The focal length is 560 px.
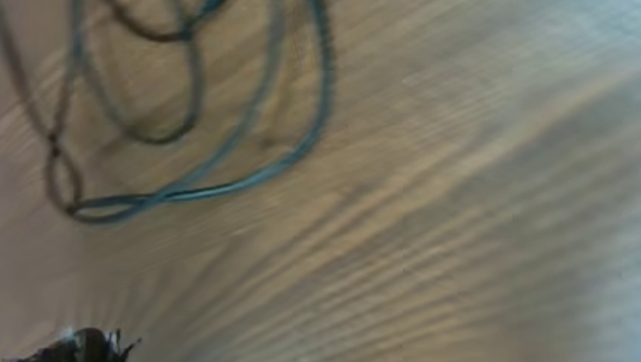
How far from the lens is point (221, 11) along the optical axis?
0.29m

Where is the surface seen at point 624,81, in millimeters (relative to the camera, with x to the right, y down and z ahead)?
(108, -35, 183)

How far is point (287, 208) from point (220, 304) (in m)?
0.10

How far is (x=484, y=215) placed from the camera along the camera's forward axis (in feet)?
0.77

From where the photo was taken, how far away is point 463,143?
0.23m

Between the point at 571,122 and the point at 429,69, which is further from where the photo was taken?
the point at 429,69

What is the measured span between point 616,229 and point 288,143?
0.16 metres

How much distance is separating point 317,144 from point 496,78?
3.93 inches

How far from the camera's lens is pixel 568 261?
21.5 centimetres

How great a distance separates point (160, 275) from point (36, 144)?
149mm

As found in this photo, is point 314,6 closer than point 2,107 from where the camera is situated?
Yes

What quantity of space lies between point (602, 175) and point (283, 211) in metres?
0.17

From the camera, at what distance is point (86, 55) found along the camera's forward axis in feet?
1.24

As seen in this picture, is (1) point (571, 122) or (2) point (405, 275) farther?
(2) point (405, 275)

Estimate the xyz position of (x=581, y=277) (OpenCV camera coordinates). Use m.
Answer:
(0.105, 0.039, 0.214)

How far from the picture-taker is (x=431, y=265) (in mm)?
258

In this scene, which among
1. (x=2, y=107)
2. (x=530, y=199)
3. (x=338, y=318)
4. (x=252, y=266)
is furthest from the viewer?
(x=2, y=107)

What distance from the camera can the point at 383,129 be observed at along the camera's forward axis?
0.25 m

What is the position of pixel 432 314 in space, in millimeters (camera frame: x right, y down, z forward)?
(55, 64, 265)

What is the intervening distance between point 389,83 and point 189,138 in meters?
0.14

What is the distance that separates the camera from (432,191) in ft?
0.81

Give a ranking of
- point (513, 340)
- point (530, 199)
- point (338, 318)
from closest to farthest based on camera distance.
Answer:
point (530, 199)
point (513, 340)
point (338, 318)

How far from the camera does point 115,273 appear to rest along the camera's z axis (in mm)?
432
